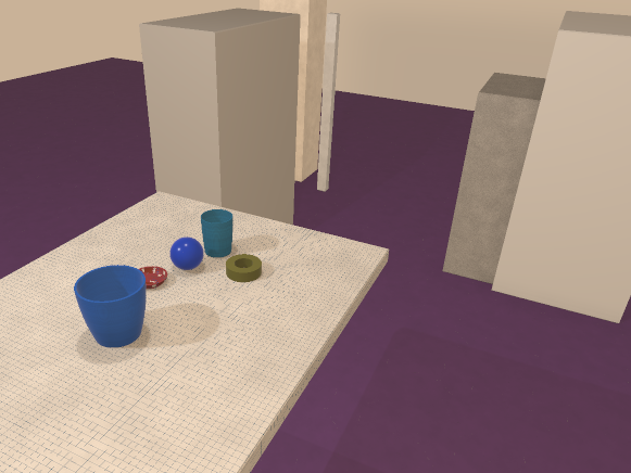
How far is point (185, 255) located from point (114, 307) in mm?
208 millimetres

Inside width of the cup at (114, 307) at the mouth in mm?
86 millimetres

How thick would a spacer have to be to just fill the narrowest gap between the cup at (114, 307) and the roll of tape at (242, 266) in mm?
166 millimetres

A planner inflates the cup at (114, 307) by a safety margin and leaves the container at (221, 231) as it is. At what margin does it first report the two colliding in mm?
192 millimetres

